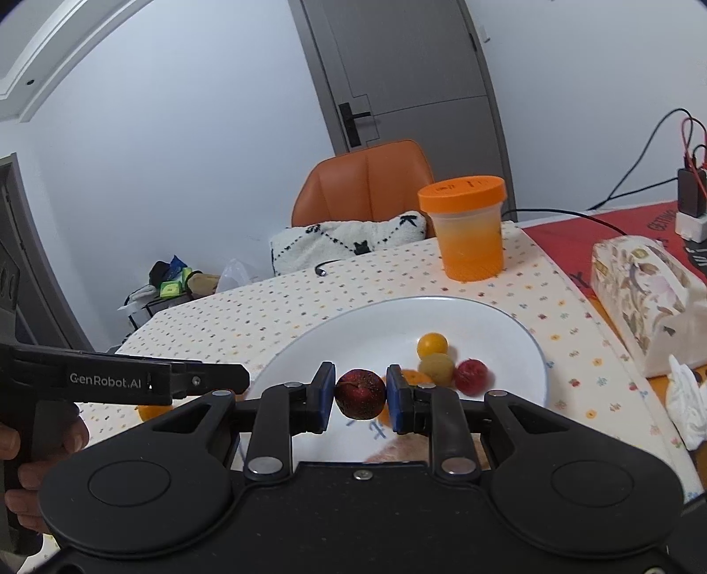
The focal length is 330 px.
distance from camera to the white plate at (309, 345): 28 cm.
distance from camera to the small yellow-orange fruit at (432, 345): 24 cm.
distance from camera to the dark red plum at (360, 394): 12 cm.
